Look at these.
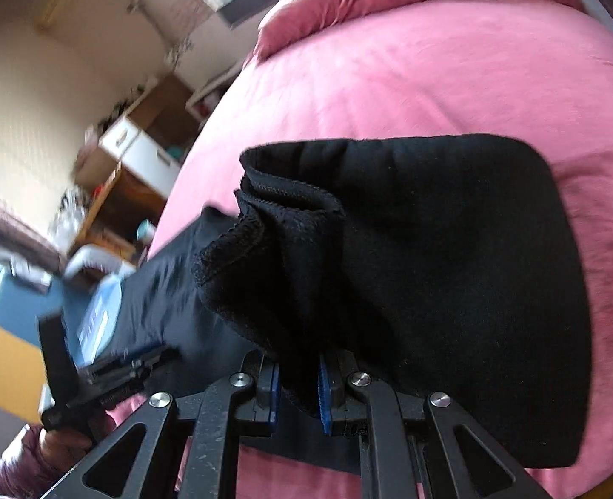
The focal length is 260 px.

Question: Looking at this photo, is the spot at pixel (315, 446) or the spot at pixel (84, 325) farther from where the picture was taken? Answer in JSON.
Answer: {"estimate": "spot at pixel (84, 325)"}

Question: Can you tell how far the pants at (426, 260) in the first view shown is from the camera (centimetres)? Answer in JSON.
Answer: {"estimate_cm": 14.9}

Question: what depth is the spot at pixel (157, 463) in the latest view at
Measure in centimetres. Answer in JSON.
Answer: {"estimate_cm": 3.8}

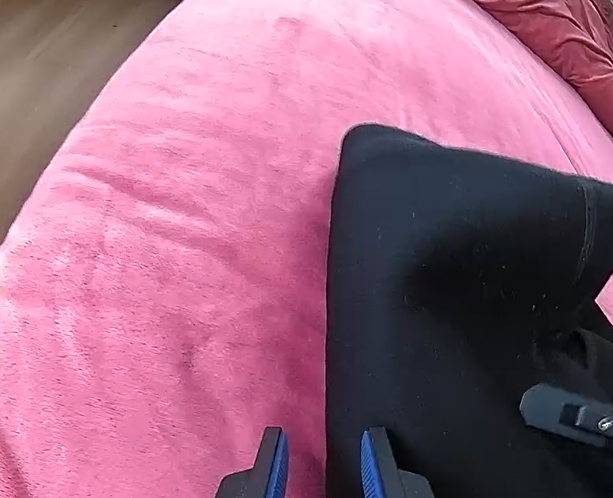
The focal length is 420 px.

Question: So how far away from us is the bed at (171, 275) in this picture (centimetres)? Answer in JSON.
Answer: {"estimate_cm": 15.5}

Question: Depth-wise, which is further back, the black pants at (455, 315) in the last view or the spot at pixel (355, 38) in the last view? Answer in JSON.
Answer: {"estimate": "spot at pixel (355, 38) in the last view"}

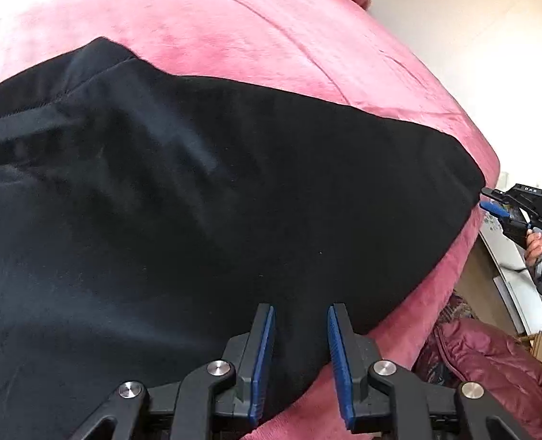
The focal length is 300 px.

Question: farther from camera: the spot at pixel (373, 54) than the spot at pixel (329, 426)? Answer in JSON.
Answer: {"estimate": true}

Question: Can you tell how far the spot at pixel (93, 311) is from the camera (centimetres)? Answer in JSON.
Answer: {"estimate_cm": 11.9}

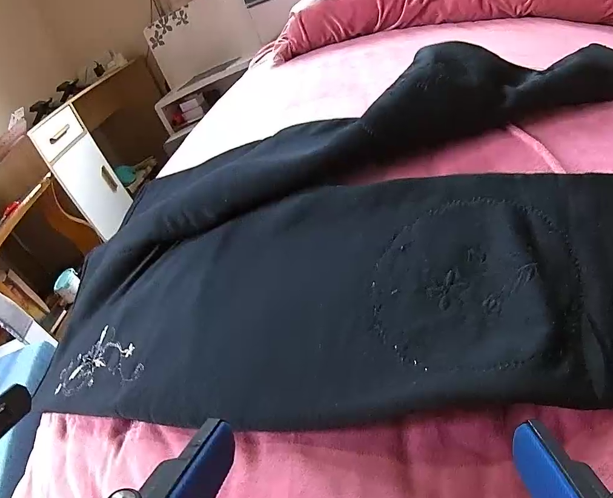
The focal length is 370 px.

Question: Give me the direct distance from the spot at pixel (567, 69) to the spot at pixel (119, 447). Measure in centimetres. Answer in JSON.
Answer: {"estimate_cm": 61.6}

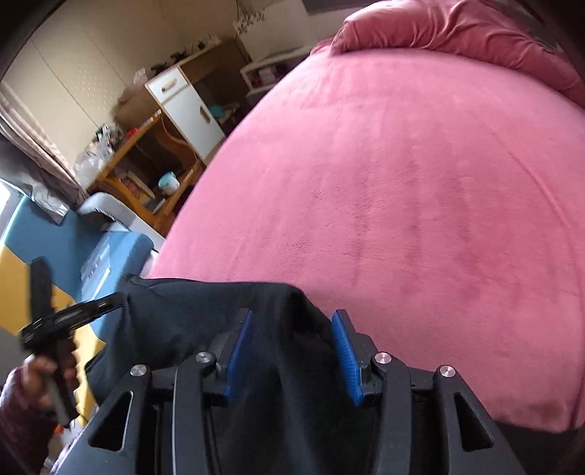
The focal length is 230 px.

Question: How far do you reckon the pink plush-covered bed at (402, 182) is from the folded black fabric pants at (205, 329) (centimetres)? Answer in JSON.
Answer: {"estimate_cm": 22.9}

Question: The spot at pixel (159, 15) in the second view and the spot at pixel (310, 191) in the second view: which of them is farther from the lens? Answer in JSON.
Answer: {"estimate": "spot at pixel (159, 15) in the second view"}

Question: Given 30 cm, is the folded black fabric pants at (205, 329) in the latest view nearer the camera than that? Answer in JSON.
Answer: {"estimate": true}

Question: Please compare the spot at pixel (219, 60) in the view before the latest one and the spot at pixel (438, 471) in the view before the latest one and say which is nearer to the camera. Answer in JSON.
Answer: {"estimate": "spot at pixel (438, 471) in the view before the latest one"}

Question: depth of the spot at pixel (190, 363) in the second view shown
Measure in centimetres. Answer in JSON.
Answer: {"estimate_cm": 13.9}

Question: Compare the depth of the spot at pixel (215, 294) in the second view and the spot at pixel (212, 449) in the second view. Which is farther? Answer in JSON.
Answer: {"estimate": "spot at pixel (215, 294) in the second view"}

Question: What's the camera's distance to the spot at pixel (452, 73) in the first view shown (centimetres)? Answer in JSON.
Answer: {"estimate_cm": 25.9}

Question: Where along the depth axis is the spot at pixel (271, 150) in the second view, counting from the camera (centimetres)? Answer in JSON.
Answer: {"estimate_cm": 21.8}

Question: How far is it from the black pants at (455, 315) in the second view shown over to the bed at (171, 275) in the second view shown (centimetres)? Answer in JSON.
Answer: {"estimate_cm": 11.1}

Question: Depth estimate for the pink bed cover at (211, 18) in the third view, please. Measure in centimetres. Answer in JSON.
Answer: {"estimate_cm": 31.6}

